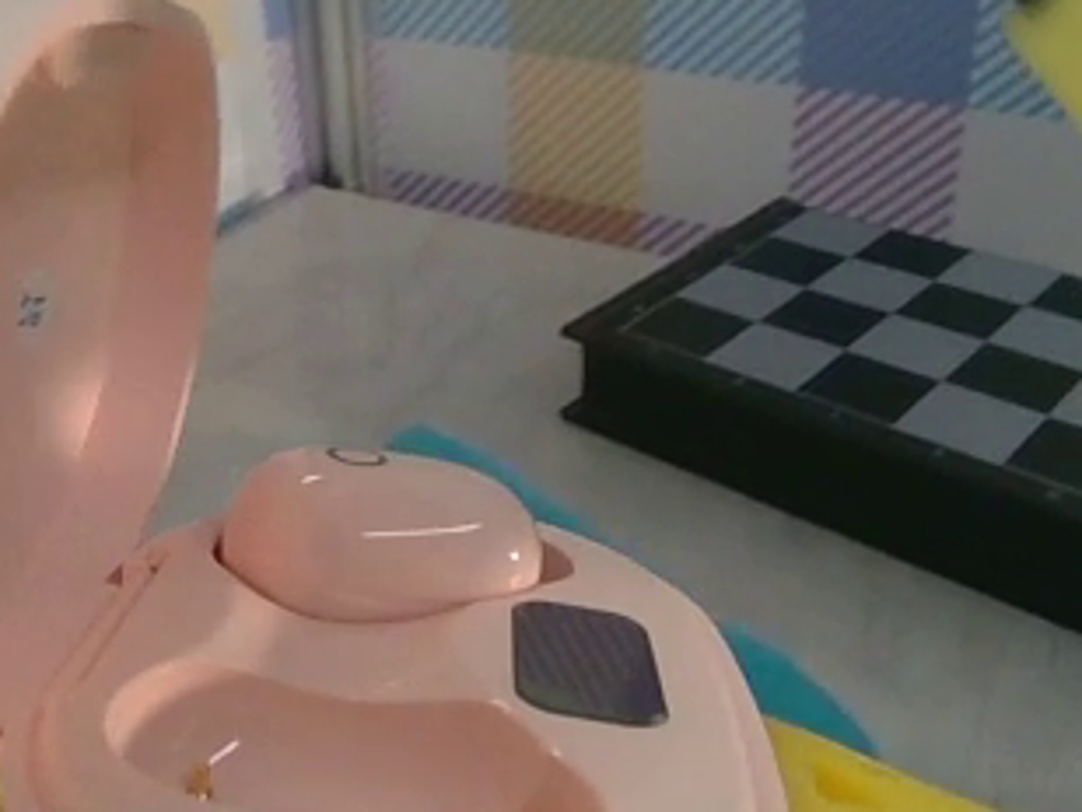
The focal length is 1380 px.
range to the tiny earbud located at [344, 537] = 8 centimetres
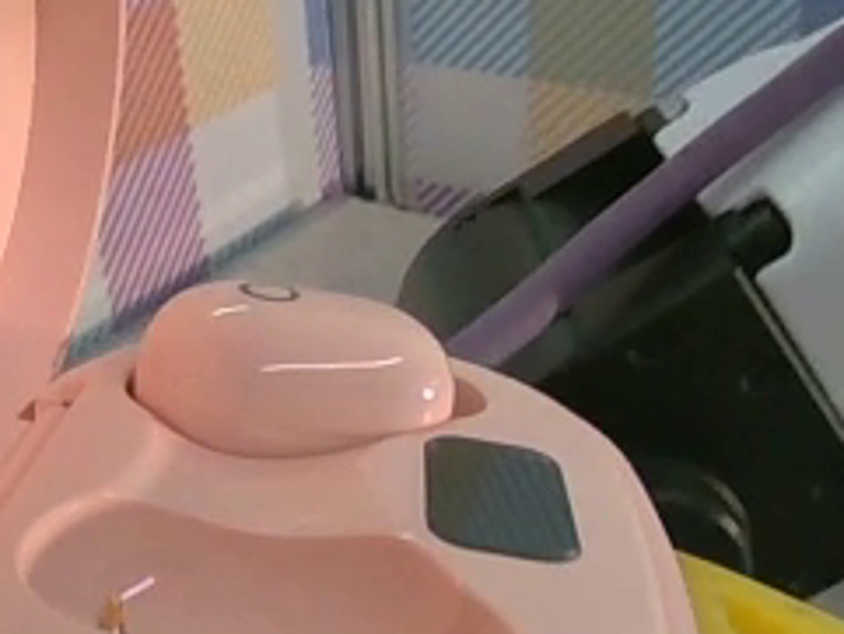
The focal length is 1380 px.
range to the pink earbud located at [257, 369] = 8 centimetres
